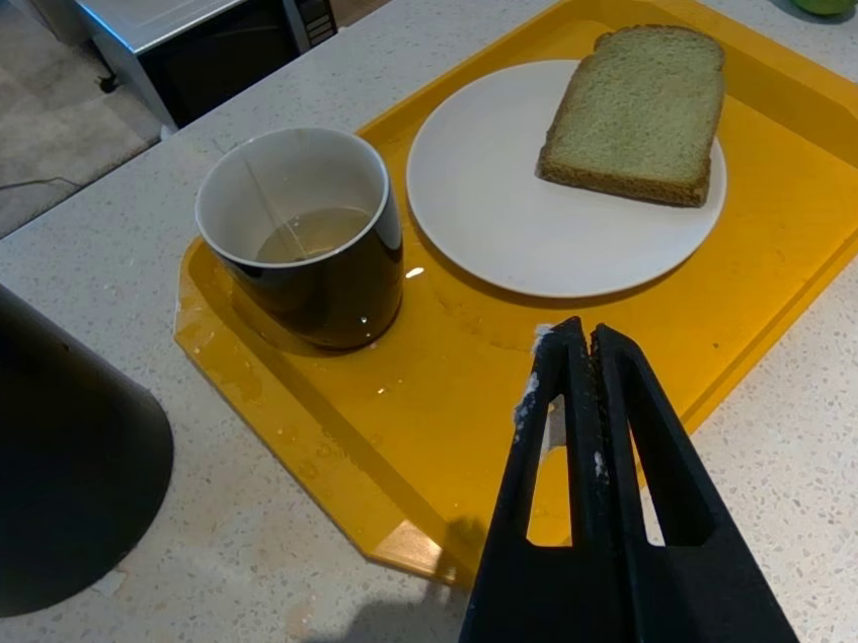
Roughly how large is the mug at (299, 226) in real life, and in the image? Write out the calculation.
True size: about 11.2 cm
Opposite edges: (276, 132), (330, 349)
Size in the image = sqrt((330 - 276)^2 + (349 - 132)^2) = 224 px
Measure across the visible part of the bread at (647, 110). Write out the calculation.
True size: about 10.0 cm
Opposite edges: (563, 97), (717, 122)
Size in the image = sqrt((717 - 563)^2 + (122 - 97)^2) = 156 px
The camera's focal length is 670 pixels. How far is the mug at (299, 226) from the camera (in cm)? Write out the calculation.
Depth = focal length * true size / size in the image = 670 * 11.2 / 224 = 33.5 cm
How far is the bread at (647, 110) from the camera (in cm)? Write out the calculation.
Depth = focal length * true size / size in the image = 670 * 10.0 / 156 = 42.9 cm
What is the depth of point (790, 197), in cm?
43.0
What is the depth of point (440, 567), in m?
0.296
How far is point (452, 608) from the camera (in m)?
0.309
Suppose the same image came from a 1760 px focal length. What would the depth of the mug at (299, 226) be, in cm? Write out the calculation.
Depth = focal length * true size / size in the image = 1760 * 11.2 / 224 = 88.0 cm
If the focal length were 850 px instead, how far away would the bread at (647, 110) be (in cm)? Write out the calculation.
Depth = focal length * true size / size in the image = 850 * 10.0 / 156 = 54.5 cm
